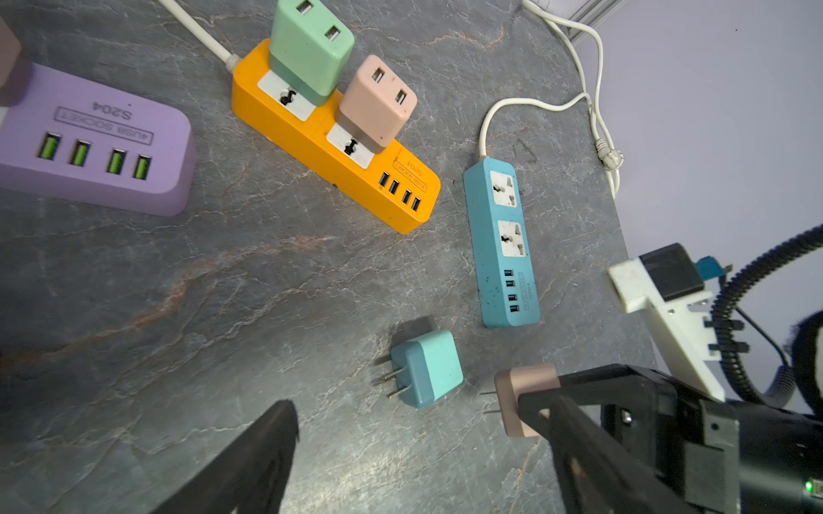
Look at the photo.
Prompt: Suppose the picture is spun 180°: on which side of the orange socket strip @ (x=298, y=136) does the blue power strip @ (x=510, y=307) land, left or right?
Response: left

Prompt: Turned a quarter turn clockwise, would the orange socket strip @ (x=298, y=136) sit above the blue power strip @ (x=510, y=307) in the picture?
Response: yes

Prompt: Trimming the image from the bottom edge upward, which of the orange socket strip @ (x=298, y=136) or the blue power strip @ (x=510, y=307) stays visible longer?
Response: the orange socket strip

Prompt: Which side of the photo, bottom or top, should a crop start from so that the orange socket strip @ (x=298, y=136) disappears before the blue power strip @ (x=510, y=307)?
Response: top

